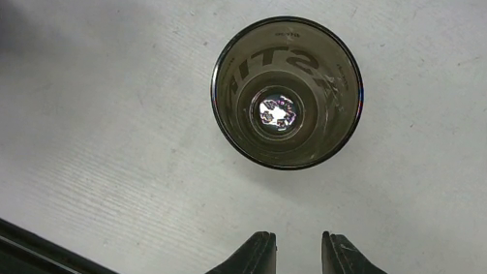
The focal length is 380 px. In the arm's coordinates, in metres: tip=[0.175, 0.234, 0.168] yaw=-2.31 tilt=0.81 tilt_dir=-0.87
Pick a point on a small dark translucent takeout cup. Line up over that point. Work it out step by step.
Small dark translucent takeout cup: pixel (288, 92)
Where the gripper would land: (269, 186)
Offset right in the image: about 0.015 m
Offset up in the image: about 0.076 m
Image right, in the arm's axes = (cos(yaw), sin(yaw)) = (cos(-2.31), sin(-2.31)) = (-0.674, -0.739)
Image up, in the arm's axes = (-sin(yaw), cos(yaw)) = (0.739, -0.674)
Move = offset right * image right + offset up * image up = 0.015 * (-0.674, -0.739) + 0.076 * (0.739, -0.674) = (0.046, -0.062) m
Target = tip + move = (0.175, 0.234) + (0.046, -0.062) = (0.221, 0.172) m
Distance to move = sqrt(0.046^2 + (-0.062)^2) = 0.077 m
Already lined up (within 0.02 m)? 0.077 >= 0.02, so no
